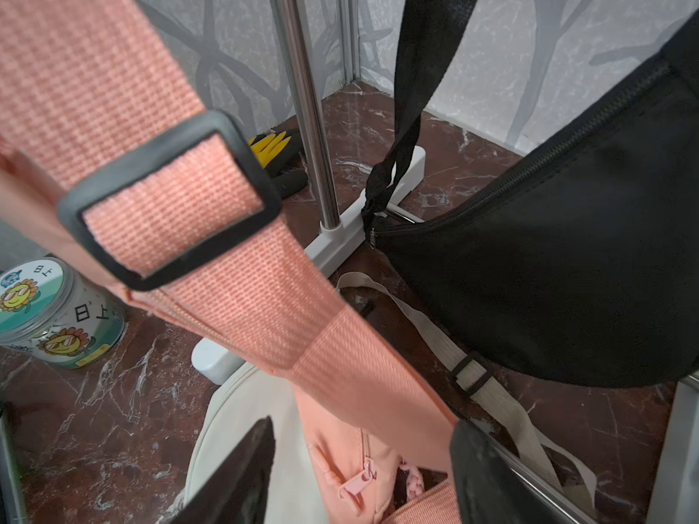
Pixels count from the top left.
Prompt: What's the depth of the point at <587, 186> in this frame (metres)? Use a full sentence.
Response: From the viewpoint of this photo, the point at <587, 186> is 0.139 metres away.

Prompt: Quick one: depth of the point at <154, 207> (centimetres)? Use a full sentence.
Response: The camera is separated from the point at <154, 207> by 7.1 centimetres.

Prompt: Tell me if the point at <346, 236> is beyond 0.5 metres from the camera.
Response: no

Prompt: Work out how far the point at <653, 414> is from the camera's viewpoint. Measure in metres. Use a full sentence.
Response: The point at <653, 414> appears at a camera distance of 0.263 metres.

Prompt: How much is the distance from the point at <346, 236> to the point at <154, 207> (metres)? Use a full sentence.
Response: The straight-line distance between the point at <346, 236> and the point at <154, 207> is 0.301 metres.

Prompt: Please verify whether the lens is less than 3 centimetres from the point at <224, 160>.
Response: no

